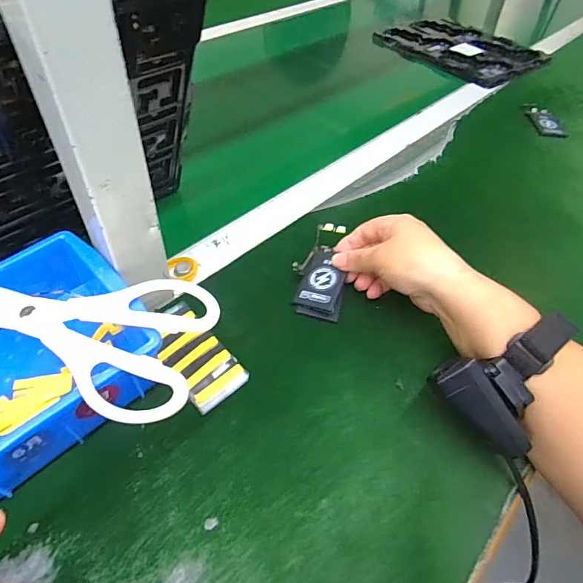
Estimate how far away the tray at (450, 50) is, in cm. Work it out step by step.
Opposite edges: (373, 34), (549, 59)
Physical span ≈ 33.9 cm
Apparent span = √((549 − 373)² + (59 − 34)²) = 178 px
Focal length ≈ 420 px
Distance from the camera = focal length × physical span / apparent span = 420 × 33.9 / 178 = 80.0 cm
